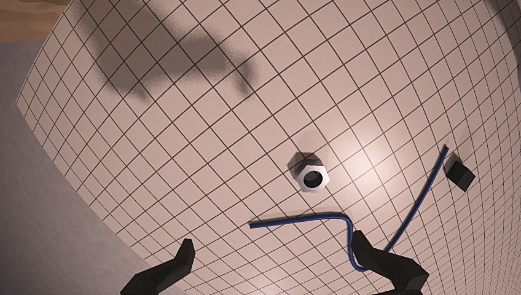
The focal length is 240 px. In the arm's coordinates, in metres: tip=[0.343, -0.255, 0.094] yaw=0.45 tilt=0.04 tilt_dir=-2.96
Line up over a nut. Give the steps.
Nut: pixel (314, 183)
Spot straight below the gripper: (270, 157)
Offset right in the picture ≈ 0.048 m
Offset up in the picture ≈ -0.030 m
Picture right, in the arm's axes = (cos(yaw), sin(yaw)) = (cos(0.45), sin(0.45)) = (0.900, 0.435)
Picture up, in the arm's axes = (-sin(yaw), cos(yaw)) = (-0.435, 0.900)
Move = offset right × picture right + offset up × picture up = 0.048 × (0.900, 0.435) + (-0.030) × (-0.435, 0.900) = (0.056, -0.006) m
Target = tip + move = (0.343, -0.255) + (0.056, -0.006) = (0.399, -0.261) m
Distance to move = √(0.056² + (-0.006)²) = 0.056 m
Lined up already (within 0.02 m)? 0.056 ≥ 0.02, so no
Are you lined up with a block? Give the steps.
Block: pixel (461, 176)
Spot straight below the gripper: (270, 157)
Offset right in the picture ≈ 0.249 m
Offset up in the picture ≈ -0.026 m
Picture right, in the arm's axes = (cos(yaw), sin(yaw)) = (cos(0.45), sin(0.45)) = (0.900, 0.435)
Picture up, in the arm's axes = (-sin(yaw), cos(yaw)) = (-0.435, 0.900)
Move = offset right × picture right + offset up × picture up = 0.249 × (0.900, 0.435) + (-0.026) × (-0.435, 0.900) = (0.235, 0.085) m
Target = tip + move = (0.343, -0.255) + (0.235, 0.085) = (0.578, -0.170) m
Distance to move = √(0.235² + 0.085²) = 0.250 m
Lined up (within 0.02 m)? 0.250 ≥ 0.02, so no
